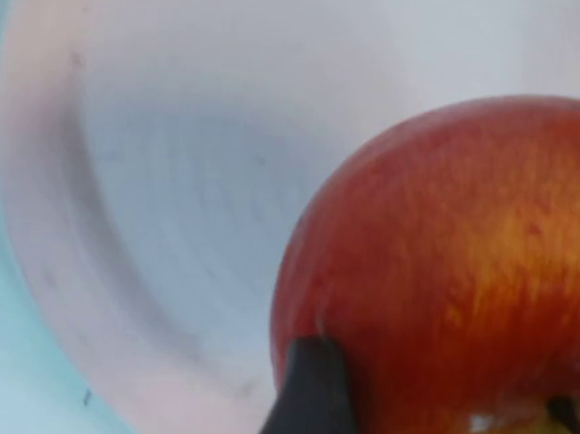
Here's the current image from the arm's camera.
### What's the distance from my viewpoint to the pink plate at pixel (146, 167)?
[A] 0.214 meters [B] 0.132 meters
[A] 0.214 meters

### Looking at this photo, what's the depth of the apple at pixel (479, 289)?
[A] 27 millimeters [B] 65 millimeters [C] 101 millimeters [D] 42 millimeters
[C] 101 millimeters

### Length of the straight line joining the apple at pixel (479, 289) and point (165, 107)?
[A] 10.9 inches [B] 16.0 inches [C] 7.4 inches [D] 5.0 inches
[D] 5.0 inches

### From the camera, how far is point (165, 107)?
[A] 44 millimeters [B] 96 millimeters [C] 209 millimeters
[C] 209 millimeters

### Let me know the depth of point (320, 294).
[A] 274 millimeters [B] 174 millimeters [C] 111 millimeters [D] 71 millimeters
[C] 111 millimeters

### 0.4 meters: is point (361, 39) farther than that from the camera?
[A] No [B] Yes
[A] No

